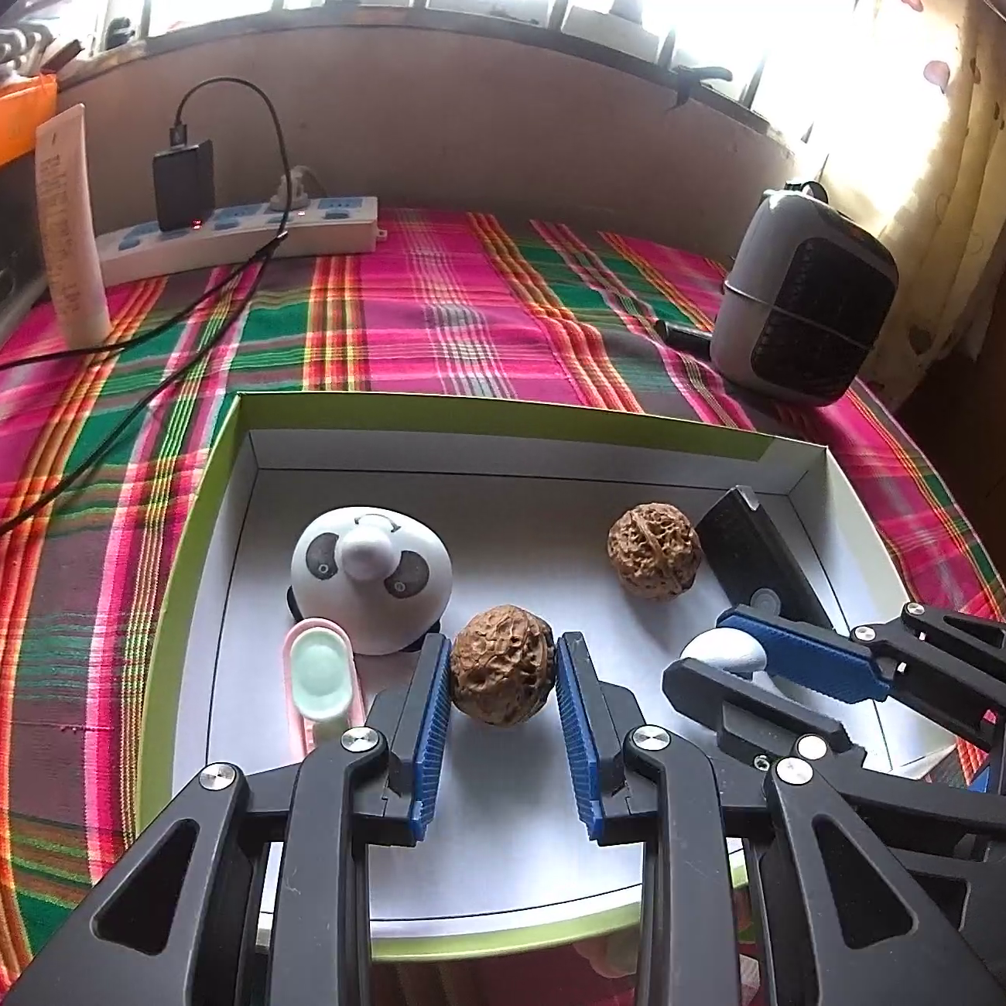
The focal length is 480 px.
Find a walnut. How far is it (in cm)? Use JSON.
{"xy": [504, 648], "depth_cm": 10.7}
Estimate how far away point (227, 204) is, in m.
0.329
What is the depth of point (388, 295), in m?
0.249
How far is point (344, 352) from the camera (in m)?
0.207
